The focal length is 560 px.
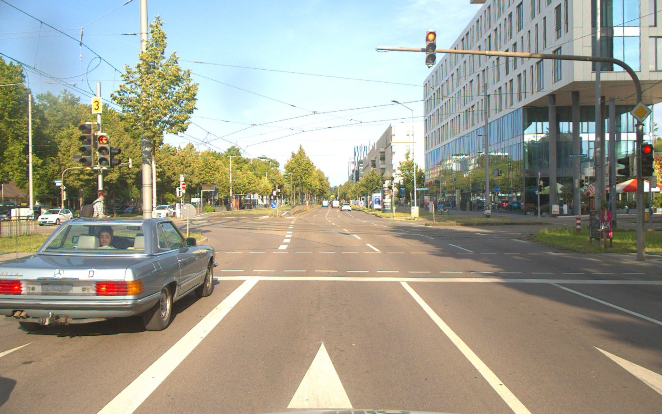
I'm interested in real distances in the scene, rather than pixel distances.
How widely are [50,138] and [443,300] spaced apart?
68.3m

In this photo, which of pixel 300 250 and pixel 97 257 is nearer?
pixel 97 257

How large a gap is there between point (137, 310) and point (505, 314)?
4.93 metres

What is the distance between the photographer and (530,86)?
55.3 m

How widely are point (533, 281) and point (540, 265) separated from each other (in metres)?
2.81

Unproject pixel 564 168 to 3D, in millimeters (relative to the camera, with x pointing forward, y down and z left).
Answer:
(57728, -3463, -23673)

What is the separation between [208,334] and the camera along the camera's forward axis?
21.4 feet

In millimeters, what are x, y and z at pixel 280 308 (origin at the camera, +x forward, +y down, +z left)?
(8175, 1462, 823)

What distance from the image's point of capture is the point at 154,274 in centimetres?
608

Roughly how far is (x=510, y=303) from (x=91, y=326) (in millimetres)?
5987

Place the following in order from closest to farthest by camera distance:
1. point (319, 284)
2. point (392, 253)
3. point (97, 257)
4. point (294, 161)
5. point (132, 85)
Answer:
point (97, 257)
point (319, 284)
point (392, 253)
point (132, 85)
point (294, 161)

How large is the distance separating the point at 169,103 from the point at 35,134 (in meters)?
50.1

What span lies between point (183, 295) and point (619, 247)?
15.4 meters

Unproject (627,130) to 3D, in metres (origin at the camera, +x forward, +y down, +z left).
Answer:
(57.88, -7.20, -30.28)

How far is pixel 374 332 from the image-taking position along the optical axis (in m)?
6.68

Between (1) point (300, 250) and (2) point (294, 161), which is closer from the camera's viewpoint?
(1) point (300, 250)

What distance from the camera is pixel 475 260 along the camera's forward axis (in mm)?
15017

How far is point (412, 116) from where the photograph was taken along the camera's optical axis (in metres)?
50.4

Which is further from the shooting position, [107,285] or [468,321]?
[468,321]

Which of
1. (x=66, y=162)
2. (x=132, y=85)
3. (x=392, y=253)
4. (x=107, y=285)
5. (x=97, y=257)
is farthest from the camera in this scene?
(x=66, y=162)

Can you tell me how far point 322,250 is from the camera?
57.5ft

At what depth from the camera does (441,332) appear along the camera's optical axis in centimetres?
663

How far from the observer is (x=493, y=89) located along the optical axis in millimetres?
67389
